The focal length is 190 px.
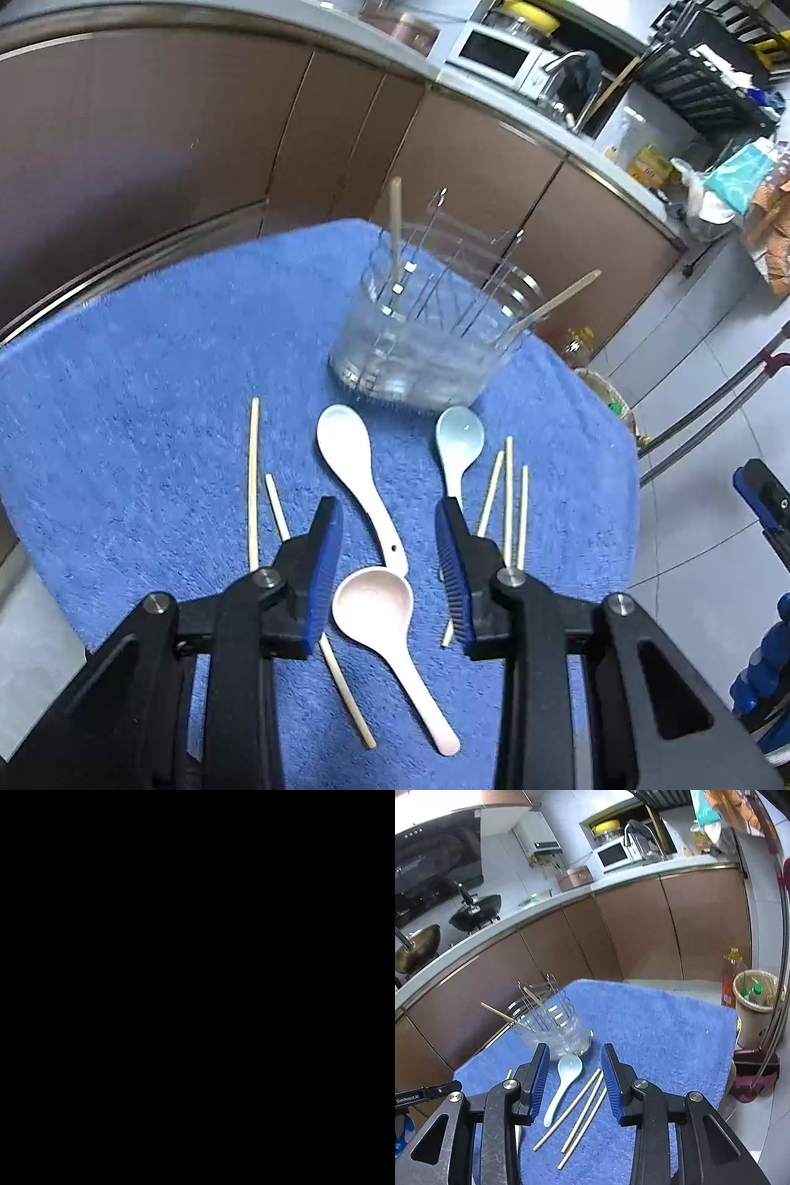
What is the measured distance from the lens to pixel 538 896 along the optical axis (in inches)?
45.34

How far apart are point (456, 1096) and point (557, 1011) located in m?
0.288

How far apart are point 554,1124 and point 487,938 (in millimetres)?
659

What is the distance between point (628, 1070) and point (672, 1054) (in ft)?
0.842

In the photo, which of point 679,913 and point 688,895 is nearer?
point 688,895

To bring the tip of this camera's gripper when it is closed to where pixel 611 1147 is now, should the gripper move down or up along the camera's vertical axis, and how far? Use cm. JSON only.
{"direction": "down", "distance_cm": 17.7}

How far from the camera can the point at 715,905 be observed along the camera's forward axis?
28.74 inches

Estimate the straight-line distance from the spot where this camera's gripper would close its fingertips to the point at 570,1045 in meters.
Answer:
0.239

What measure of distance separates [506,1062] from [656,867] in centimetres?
106.6

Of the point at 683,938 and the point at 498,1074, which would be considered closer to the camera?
the point at 498,1074

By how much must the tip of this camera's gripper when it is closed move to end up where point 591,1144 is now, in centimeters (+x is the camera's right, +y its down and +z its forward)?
(1.6, 18.3, 7.8)

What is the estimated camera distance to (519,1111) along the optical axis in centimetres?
6.1

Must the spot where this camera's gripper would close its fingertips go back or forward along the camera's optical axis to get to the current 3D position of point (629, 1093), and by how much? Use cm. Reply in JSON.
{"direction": "back", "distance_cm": 5.2}

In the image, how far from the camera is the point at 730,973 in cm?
73.6

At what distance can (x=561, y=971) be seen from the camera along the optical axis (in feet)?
3.047

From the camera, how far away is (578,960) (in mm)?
1022

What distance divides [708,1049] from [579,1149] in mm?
270

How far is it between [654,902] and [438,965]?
105.6cm

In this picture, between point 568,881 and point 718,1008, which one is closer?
point 718,1008

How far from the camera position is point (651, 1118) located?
0.179 ft

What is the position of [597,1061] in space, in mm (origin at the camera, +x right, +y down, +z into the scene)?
(11, 147, 352)

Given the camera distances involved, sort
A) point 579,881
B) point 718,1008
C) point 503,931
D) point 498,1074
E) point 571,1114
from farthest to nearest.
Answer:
point 579,881 > point 503,931 > point 498,1074 > point 718,1008 > point 571,1114

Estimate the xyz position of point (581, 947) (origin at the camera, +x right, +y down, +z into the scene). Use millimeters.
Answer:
(-58, -229, 1038)

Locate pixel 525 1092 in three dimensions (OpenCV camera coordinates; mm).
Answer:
(-29, 46, 70)

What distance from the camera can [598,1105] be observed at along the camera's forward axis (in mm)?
262

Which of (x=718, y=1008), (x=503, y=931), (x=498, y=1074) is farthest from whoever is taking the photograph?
(x=503, y=931)

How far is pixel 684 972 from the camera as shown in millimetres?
1076
